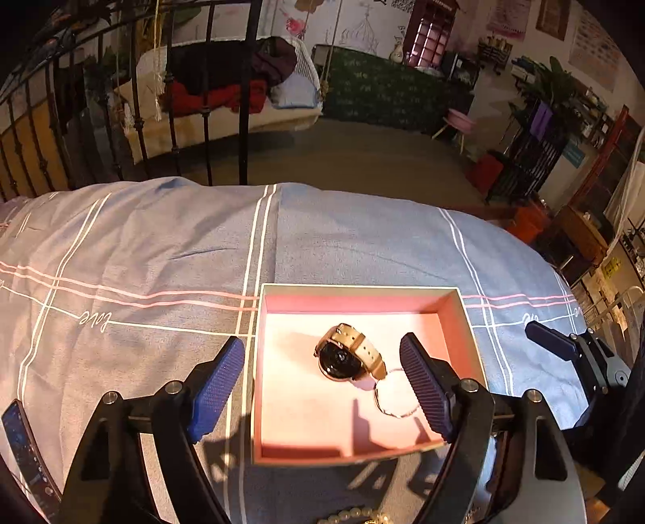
1. How far does the camera sit from point (314, 399)? A rough figure will do.
Around 200 millimeters.
2. Point to an open pink-lined box, then give the depth in mm.
(363, 292), 228 millimeters
3. Where along the depth axis is point (187, 186), counting from the camera? A rough figure will do.
Depth: 361 millimeters.
